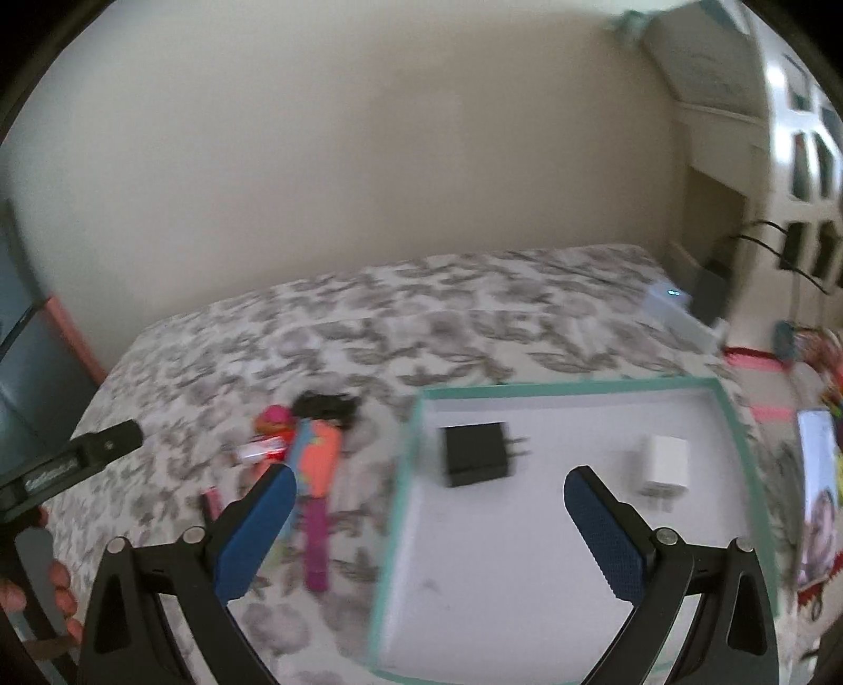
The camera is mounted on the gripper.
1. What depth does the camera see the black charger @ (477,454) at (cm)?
Its depth is about 23.0 centimeters.
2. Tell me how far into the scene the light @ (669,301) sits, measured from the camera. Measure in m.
It's roughly 0.303 meters from the lens.
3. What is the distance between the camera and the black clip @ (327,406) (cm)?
30.2 centimeters from the camera.
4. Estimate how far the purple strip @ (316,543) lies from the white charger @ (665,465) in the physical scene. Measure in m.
That's roughly 0.275 meters.
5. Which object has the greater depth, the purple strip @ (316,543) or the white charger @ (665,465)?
The purple strip.
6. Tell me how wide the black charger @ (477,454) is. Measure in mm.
48 millimeters or so.
